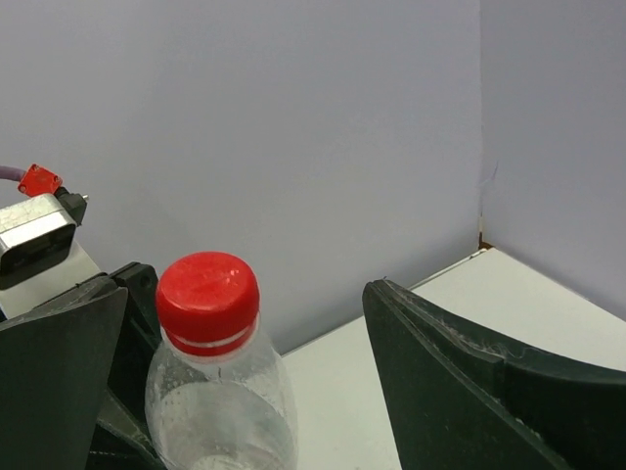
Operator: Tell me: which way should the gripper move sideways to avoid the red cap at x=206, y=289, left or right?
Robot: right
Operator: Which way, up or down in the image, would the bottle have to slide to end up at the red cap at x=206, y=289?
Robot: up
